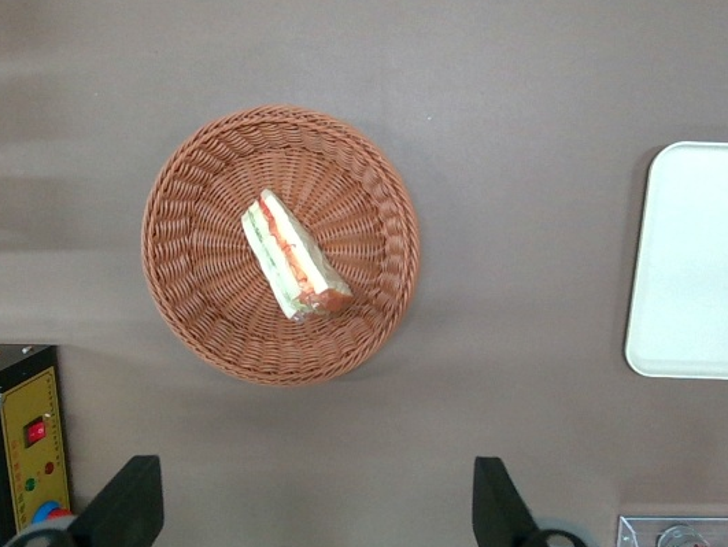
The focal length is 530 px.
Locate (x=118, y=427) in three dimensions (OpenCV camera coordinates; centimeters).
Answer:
(-30.6, 19.2, 65.1)

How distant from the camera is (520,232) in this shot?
0.602m

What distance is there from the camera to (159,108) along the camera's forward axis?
58.9 centimetres

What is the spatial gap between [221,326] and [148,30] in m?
0.330

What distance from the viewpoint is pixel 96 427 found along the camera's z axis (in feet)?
2.139

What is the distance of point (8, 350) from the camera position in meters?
0.600

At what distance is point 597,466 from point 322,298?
0.419m

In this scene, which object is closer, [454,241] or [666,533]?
[454,241]

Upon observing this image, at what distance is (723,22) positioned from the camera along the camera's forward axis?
0.563m

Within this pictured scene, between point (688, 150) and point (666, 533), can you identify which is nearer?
point (688, 150)

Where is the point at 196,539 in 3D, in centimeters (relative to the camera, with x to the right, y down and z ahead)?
(-21.8, 34.6, 67.4)

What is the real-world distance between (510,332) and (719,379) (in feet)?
0.835

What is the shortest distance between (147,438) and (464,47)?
0.589 meters

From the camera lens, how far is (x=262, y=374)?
0.579 m

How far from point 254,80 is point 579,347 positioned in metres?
0.477

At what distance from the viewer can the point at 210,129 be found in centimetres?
54.0

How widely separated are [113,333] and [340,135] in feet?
1.186

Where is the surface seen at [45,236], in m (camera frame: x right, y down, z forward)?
(-0.369, -0.043, 0.615)

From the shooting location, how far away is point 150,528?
137 mm

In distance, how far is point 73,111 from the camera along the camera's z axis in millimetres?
592

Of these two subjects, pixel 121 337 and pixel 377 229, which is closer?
pixel 377 229
